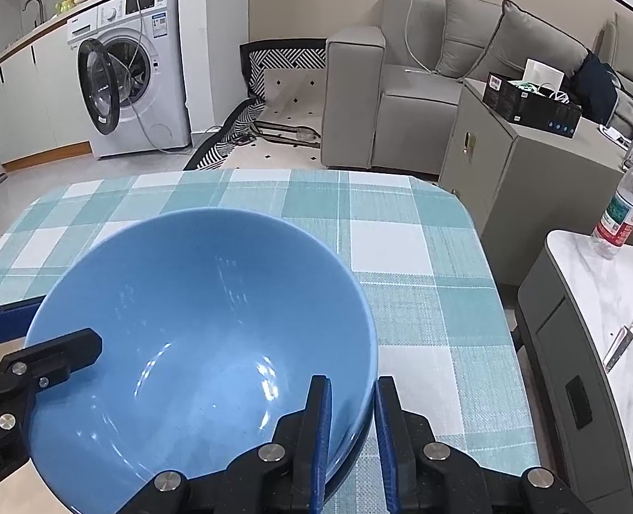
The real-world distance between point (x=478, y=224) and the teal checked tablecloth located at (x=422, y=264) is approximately 44.2 centimeters.
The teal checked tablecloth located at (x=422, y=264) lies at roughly 31.3 centimeters from the camera.
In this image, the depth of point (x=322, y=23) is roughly 150.8 centimeters.
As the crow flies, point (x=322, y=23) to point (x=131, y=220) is 167.1 centimeters.
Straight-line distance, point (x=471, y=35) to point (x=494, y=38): 19.5 centimeters.
